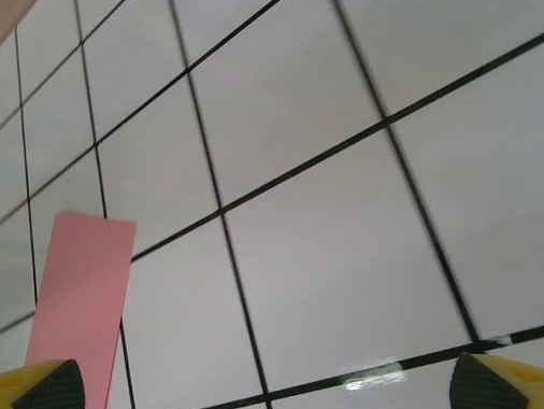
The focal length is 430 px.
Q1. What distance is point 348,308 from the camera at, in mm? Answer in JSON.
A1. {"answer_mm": 188}

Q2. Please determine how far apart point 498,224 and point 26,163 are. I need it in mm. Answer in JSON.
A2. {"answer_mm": 376}

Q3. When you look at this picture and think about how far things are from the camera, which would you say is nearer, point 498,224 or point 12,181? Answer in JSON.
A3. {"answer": "point 498,224"}

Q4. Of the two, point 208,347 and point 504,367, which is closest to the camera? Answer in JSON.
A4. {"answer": "point 504,367"}

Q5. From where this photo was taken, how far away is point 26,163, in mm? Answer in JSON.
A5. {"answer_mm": 375}

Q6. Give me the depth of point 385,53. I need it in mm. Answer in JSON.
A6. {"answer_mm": 200}

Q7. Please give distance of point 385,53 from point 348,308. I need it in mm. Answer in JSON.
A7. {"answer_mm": 118}

